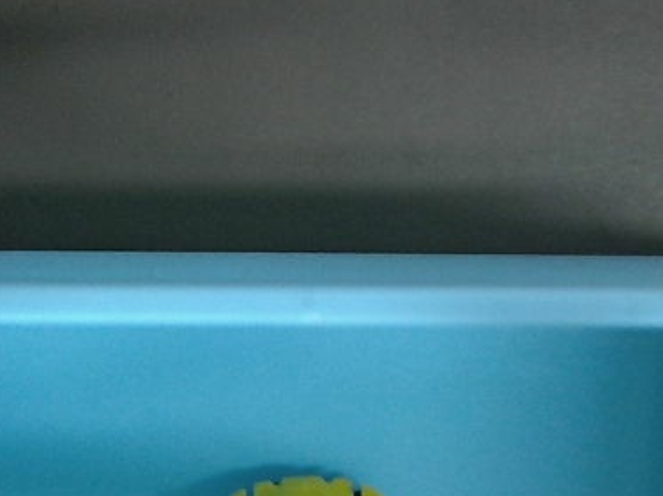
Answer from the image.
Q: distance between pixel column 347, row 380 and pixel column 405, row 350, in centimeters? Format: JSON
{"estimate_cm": 1.6}
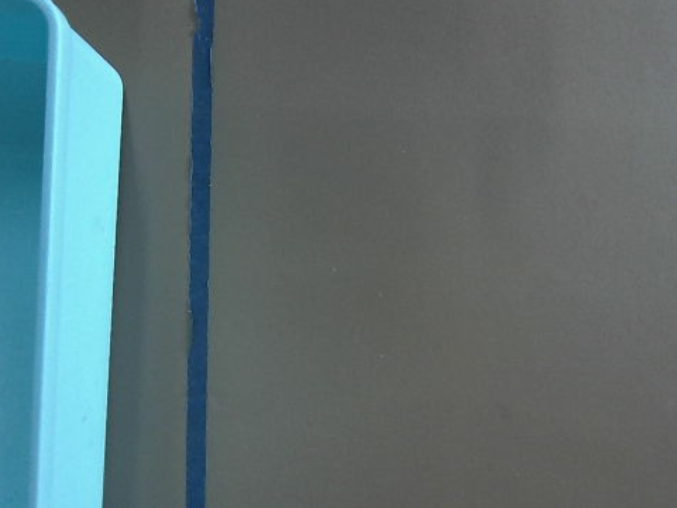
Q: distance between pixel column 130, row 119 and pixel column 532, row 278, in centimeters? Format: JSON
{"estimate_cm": 22.2}
